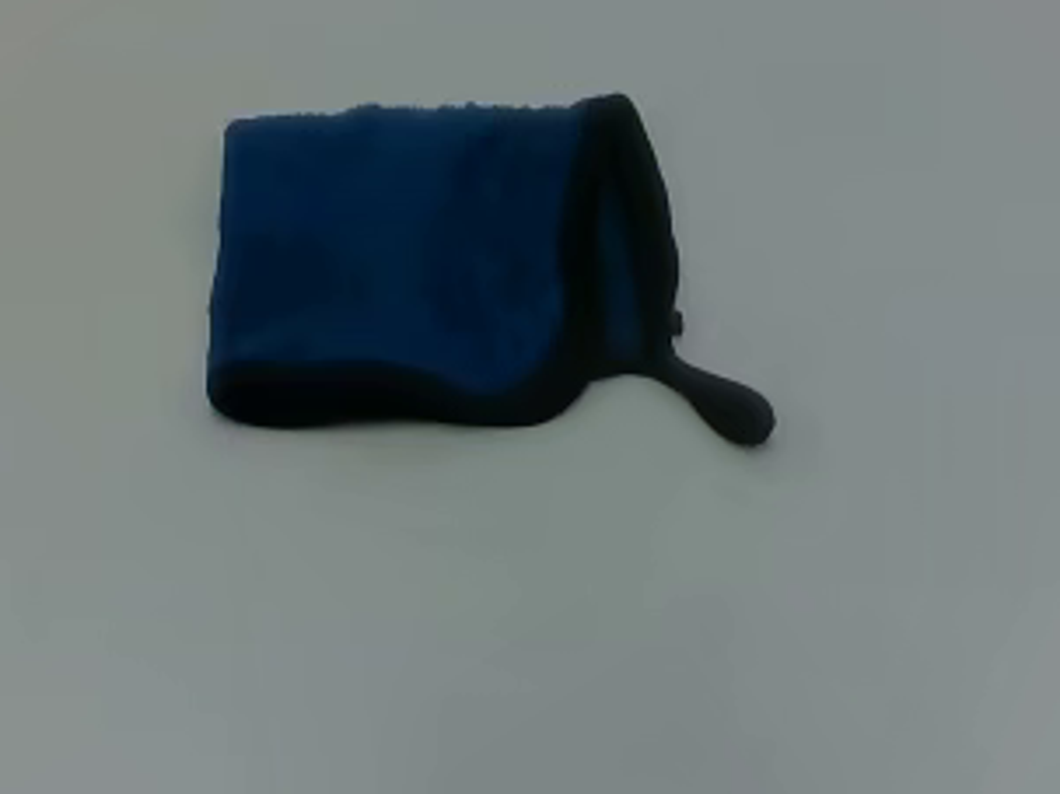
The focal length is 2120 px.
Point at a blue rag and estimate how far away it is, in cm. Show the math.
Position in the image: (425, 264)
Opposite edges: (223, 251), (677, 270)
Size in the image = √((677 - 223)² + (270 - 251)²) = 454 px
Physical size ≈ 12.4 cm
Depth = focal length × physical size / size in the image = 2120 × 12.4 / 454 = 57.9 cm
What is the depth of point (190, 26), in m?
0.65
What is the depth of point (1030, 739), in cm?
51.0
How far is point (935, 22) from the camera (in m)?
0.65
